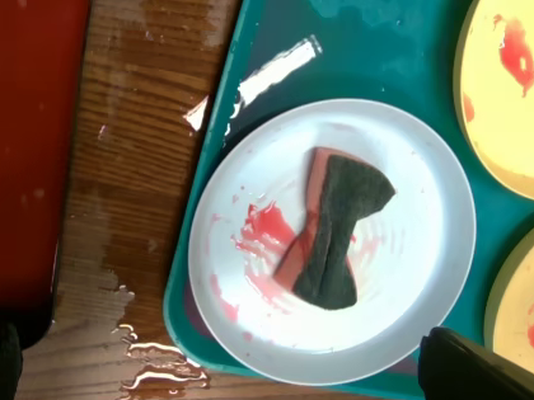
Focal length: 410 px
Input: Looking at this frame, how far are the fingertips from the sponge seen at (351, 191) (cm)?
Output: Approx. 17.6 cm
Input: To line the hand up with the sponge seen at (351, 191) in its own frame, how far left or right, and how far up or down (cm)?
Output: 7.8 cm to the right / 3.2 cm down
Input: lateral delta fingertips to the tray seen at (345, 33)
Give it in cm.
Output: 7.6 cm to the right
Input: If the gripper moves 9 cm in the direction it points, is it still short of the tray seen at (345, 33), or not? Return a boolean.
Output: True
